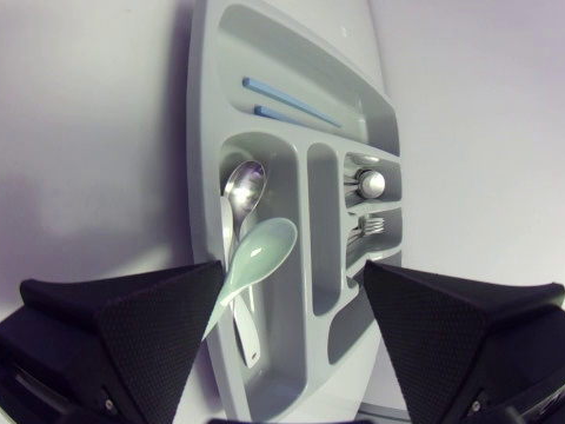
Measured from the camera, the grey plastic drawer organizer at pixel (201, 118) is 10.9 centimeters away.
From where the picture was taken, the pale green spoon at pixel (260, 250) is about 12.5 centimeters away.
The distance of the pale green spoon at pixel (260, 250) from point (154, 173) is about 6.6 centimeters.
The camera depth at point (232, 65) is 16.2 centimeters.
Point (405, 164) has a depth from the camera of 59.2 centimeters.
Looking at point (273, 230) and point (326, 295), the camera sits closer to point (273, 230).
Point (514, 211) appears at a camera distance of 44.4 centimeters.
The camera's distance to point (432, 40) comes out to 49.2 centimeters.
